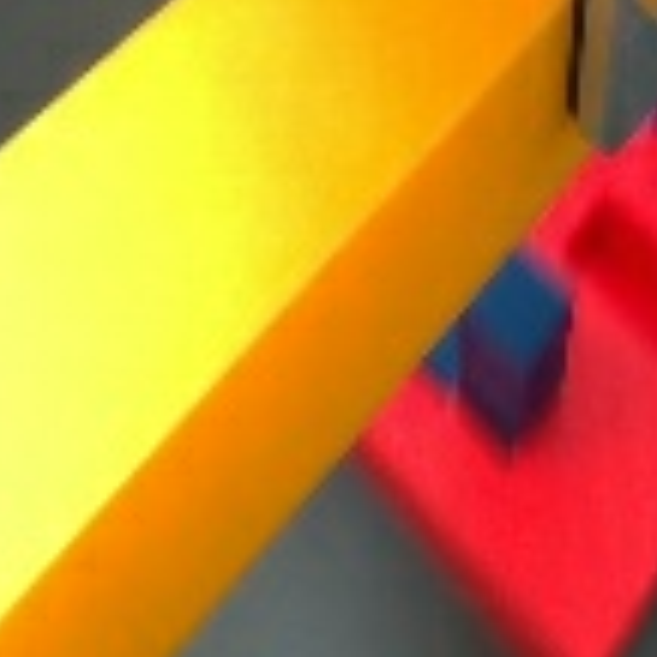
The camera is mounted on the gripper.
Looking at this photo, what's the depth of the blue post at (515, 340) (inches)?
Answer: I'd say 12.8 inches.
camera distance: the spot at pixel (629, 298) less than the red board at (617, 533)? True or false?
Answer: false
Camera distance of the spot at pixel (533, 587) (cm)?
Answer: Roughly 34.8 centimetres.
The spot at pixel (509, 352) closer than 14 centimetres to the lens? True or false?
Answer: false
